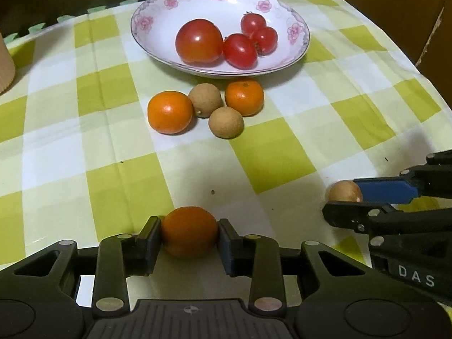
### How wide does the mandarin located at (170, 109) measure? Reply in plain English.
About 3.3 cm.

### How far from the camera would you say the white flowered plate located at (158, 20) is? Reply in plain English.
Roughly 26.0 cm from the viewpoint.

